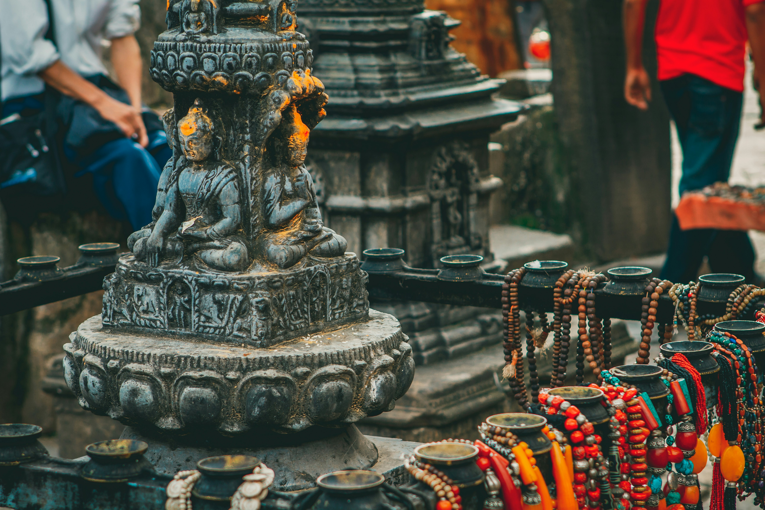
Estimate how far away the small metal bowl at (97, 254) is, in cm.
538.7
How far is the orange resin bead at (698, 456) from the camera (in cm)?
369.1
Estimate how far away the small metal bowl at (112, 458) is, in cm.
318.0
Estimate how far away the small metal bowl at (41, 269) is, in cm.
512.1
